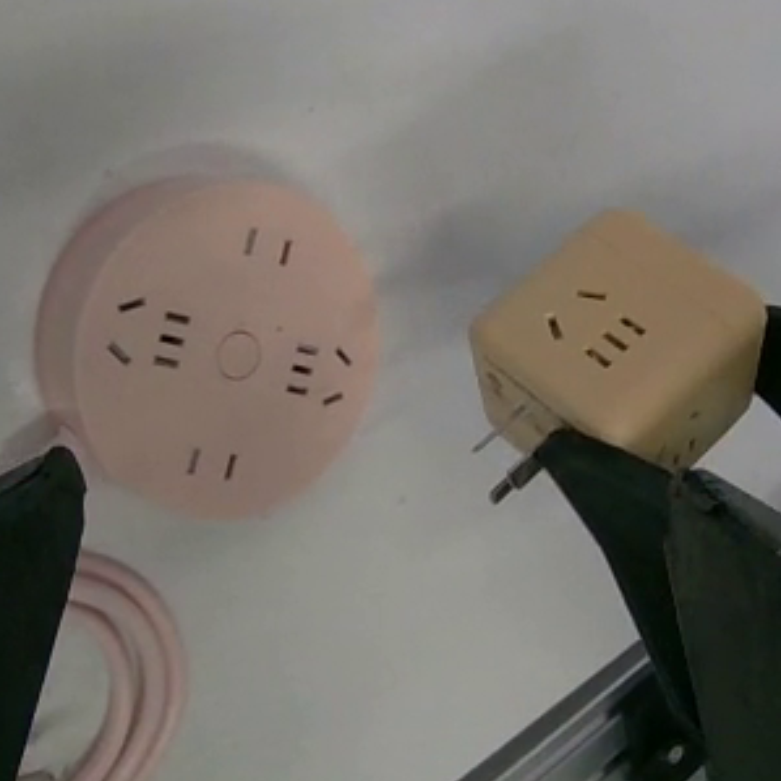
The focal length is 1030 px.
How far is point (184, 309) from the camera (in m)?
0.288
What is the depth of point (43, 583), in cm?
13.4
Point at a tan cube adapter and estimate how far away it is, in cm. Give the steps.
Location: (628, 343)
Edges: (477, 321), (757, 352)
Size in pixels = √((757 − 477)² + (352 − 321)²) = 282 px
Real size ≈ 7.2 cm
Depth = focal length × real size ÷ size in pixels = 1030 × 7.2 ÷ 282 = 26.3 cm
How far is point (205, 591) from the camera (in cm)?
34.1
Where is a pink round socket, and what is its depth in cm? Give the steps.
Location: (210, 333)
Edges: (37, 348), (377, 348)
Size in pixels = 377 − 37 = 340 px
Real size ≈ 10.4 cm
Depth = focal length × real size ÷ size in pixels = 1030 × 10.4 ÷ 340 = 31.5 cm
